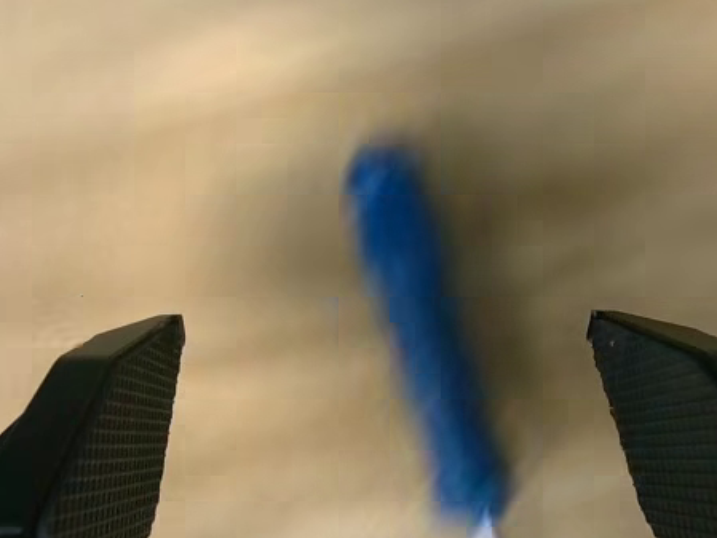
the blue handle located at (414,316) depth ... 14.7 cm
the spot at (706,358) depth ... 7.6 cm
the spot at (213,160) depth ... 17.8 cm
the spot at (374,217) depth ... 15.3 cm
the spot at (380,503) depth ... 14.8 cm
the spot at (491,439) depth ... 14.6 cm
viewer distance to the spot at (677,492) ... 8.0 cm
camera depth of the spot at (661,474) ... 8.4 cm
